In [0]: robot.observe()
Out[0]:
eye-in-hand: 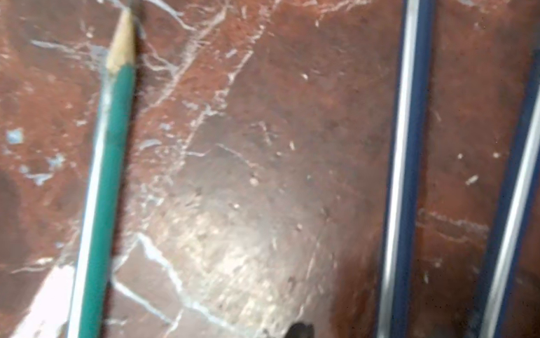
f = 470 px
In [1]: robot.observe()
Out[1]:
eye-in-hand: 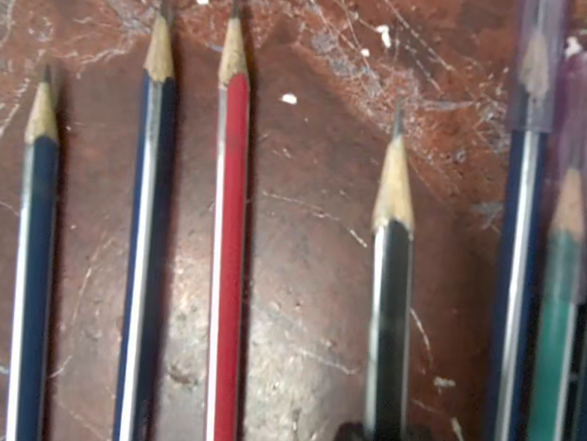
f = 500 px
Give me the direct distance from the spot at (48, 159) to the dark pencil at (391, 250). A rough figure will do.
Close to 3 in.
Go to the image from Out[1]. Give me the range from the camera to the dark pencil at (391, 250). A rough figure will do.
I'd say 4 in.
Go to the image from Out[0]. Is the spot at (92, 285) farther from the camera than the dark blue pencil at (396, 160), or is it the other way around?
The spot at (92, 285) is farther.
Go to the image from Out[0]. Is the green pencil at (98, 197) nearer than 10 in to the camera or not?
Yep.
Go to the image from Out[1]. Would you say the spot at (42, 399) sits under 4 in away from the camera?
Nope.
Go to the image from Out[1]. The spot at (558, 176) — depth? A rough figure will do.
Roughly 4 in from the viewpoint.
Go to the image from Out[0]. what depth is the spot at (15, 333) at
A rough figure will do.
It's about 6 in away.
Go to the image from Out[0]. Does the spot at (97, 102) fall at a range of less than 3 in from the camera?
Nope.
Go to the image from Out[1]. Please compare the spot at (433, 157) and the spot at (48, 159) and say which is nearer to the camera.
The nearer one is the spot at (433, 157).
